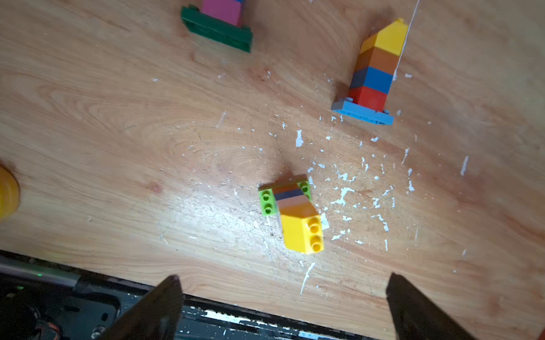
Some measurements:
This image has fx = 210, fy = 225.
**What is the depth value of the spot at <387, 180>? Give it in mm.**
283 mm.

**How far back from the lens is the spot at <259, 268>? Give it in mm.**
282 mm.

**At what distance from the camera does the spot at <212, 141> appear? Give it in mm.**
240 mm.

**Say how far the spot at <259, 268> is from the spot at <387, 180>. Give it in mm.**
210 mm.

